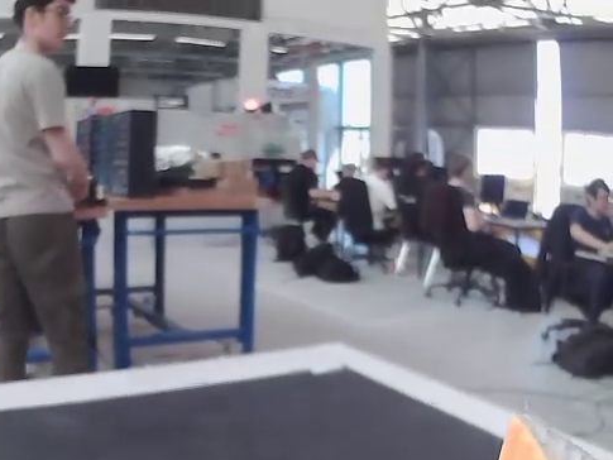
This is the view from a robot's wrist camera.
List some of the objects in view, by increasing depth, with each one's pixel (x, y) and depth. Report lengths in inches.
blue metal workbench: [143, 216], 130.5 in
cardboard box: [236, 177], 134.3 in
black bag: [588, 353], 148.5 in
black office chair: [443, 221], 210.0 in
black office chair: [412, 236], 235.2 in
laptop: [511, 209], 238.9 in
black monitor: [492, 186], 245.6 in
black bag: [321, 262], 267.2 in
black bag: [290, 240], 290.3 in

